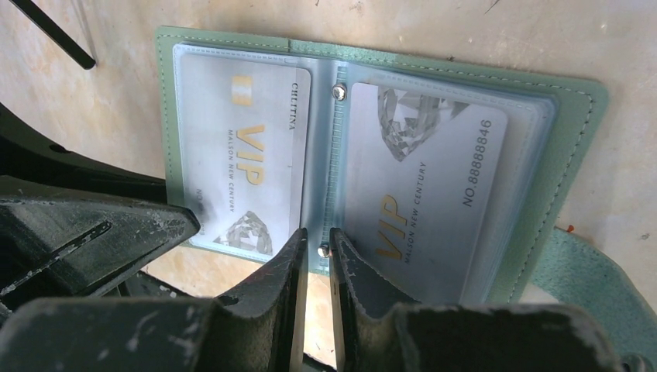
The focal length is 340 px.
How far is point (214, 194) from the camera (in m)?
0.15
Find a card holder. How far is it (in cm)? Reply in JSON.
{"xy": [551, 106], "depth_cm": 9.1}
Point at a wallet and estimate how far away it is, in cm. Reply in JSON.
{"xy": [418, 151], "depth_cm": 11.3}
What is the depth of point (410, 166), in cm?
11.7
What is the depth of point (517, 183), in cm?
10.1
